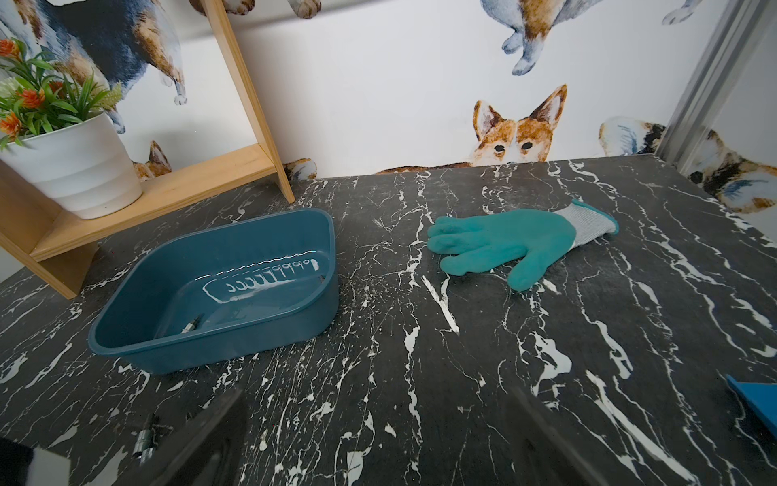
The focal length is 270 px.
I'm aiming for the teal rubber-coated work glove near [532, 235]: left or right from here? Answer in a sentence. Relative to the gripper, the teal rubber-coated work glove near [532, 235] is on the right.
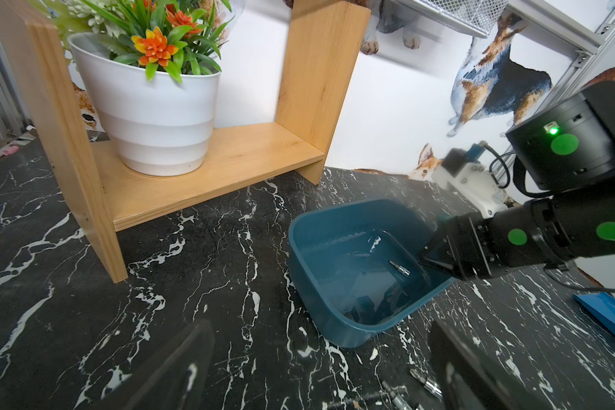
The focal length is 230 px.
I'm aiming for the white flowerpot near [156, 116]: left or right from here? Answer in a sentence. Relative to the gripper, the white flowerpot near [156, 116] is on the left.
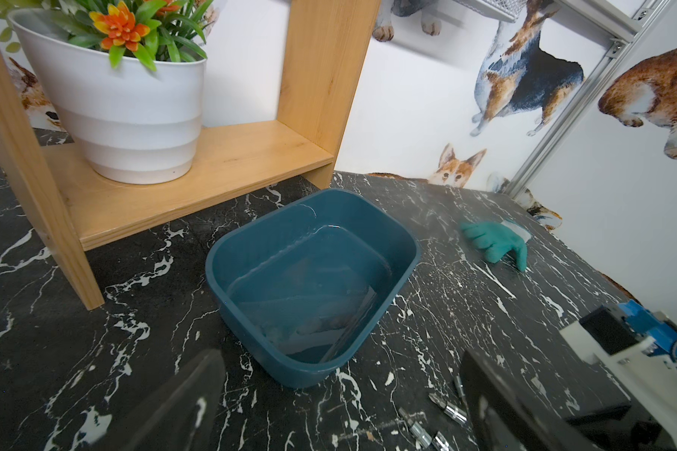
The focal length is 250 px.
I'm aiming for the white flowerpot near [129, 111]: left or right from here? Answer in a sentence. Relative to the gripper, the white flowerpot near [129, 111] is on the left.
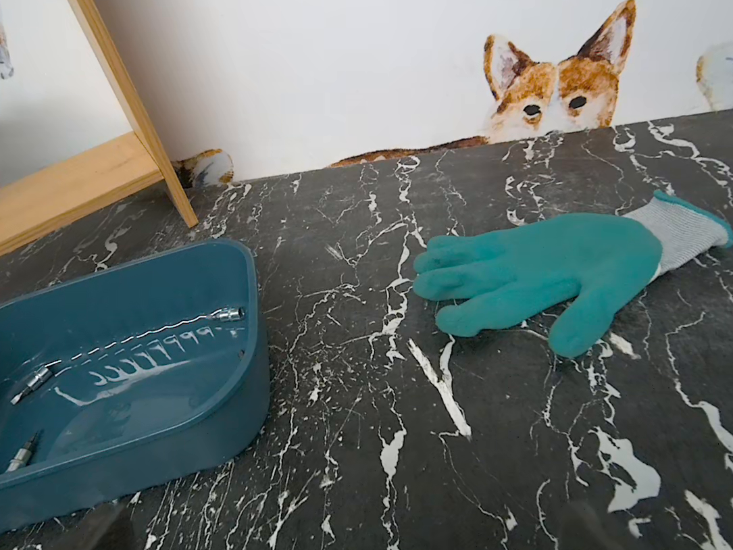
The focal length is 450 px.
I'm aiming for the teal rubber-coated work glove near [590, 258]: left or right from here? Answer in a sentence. Relative to the gripper, the teal rubber-coated work glove near [590, 258] is on the right.
